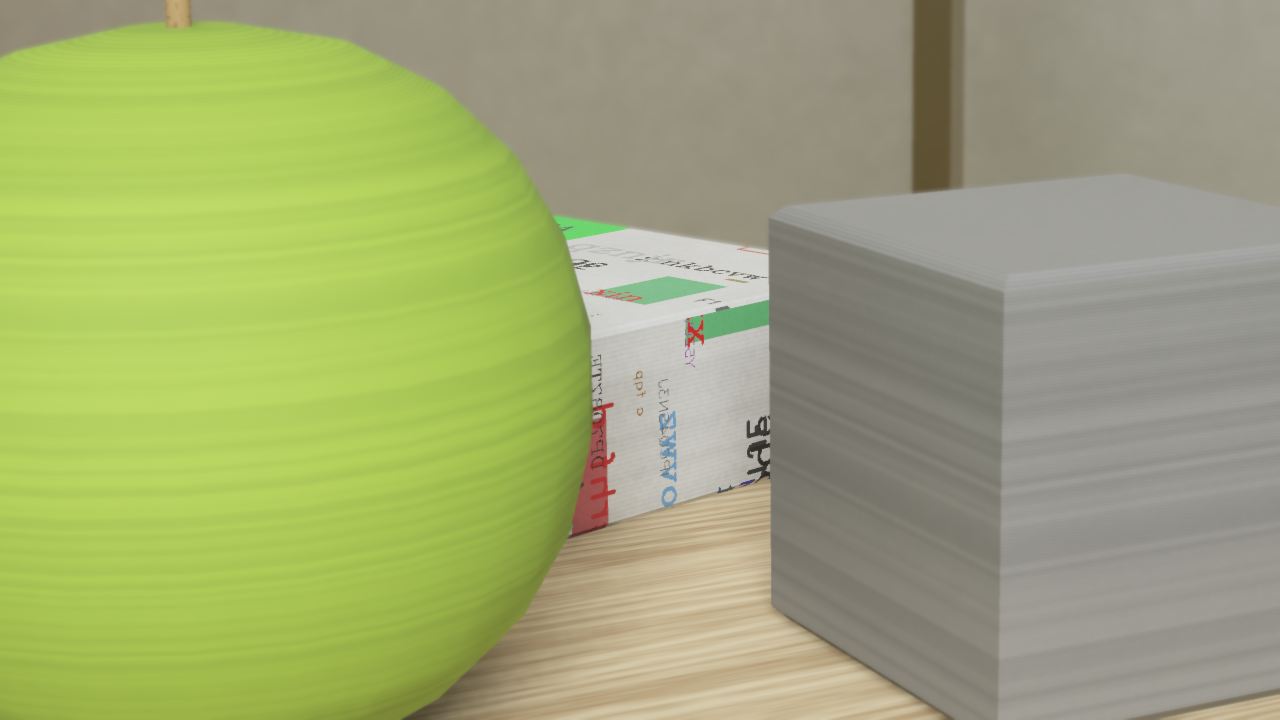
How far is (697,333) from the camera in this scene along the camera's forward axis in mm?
334

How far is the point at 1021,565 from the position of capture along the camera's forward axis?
0.245 metres

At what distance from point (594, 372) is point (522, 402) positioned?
92 mm

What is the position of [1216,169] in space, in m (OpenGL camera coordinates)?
(0.908, 0.300, -3.903)

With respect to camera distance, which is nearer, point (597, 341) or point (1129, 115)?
point (597, 341)

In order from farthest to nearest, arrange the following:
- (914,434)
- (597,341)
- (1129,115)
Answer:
(1129,115) > (597,341) > (914,434)

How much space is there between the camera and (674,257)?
1.216 feet

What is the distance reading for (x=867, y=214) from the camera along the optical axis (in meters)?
0.274

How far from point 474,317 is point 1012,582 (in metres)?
0.061

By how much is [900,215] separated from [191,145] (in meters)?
0.087

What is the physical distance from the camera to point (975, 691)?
251 millimetres

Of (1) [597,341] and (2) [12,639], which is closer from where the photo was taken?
(2) [12,639]

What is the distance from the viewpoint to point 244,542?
0.706 feet

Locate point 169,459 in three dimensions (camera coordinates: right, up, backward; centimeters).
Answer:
(-4.0, -0.9, -21.2)

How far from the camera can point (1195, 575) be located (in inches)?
10.01

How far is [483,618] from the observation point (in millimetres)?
236

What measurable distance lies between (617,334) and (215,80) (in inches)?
4.16

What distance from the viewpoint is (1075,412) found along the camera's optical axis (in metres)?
0.244

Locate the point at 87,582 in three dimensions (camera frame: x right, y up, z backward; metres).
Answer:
(-0.048, -0.019, -0.215)

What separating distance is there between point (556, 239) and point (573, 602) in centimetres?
6.8

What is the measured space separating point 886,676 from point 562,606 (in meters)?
0.047

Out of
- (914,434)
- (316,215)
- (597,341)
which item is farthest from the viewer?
(597,341)
